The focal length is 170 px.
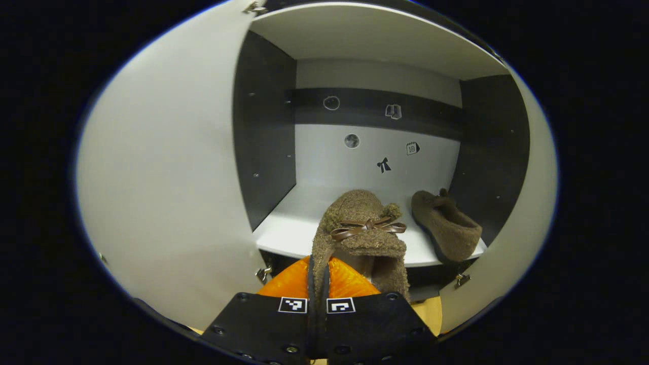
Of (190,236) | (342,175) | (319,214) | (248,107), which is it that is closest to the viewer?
(190,236)

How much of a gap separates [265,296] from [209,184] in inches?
6.12

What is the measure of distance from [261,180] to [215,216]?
5.40 inches

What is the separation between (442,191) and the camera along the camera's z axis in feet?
0.926

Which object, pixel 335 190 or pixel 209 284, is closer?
pixel 209 284

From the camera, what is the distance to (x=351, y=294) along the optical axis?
0.073 meters

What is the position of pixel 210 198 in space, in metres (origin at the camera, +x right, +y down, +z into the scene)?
(-0.136, 0.019, 0.159)

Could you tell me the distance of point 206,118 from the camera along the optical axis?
13.2 cm

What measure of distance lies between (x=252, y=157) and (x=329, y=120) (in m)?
0.246

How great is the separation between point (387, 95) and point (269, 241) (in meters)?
0.468

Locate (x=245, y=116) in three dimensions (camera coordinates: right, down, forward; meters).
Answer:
(-0.120, -0.119, 0.208)

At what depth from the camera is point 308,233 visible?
0.295 meters

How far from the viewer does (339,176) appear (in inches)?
18.40

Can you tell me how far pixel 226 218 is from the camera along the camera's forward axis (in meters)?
0.191

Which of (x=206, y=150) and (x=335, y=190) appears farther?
(x=335, y=190)

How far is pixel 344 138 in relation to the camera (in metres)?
0.415

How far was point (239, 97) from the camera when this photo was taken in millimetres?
178

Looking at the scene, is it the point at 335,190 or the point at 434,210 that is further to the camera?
the point at 335,190

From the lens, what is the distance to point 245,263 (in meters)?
0.230

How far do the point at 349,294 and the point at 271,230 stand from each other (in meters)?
0.250

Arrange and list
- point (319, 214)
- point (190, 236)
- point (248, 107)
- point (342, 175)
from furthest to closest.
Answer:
point (342, 175)
point (319, 214)
point (248, 107)
point (190, 236)

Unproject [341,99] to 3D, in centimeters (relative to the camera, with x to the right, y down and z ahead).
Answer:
(4.8, -25.3, 36.7)

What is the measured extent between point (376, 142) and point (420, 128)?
138mm
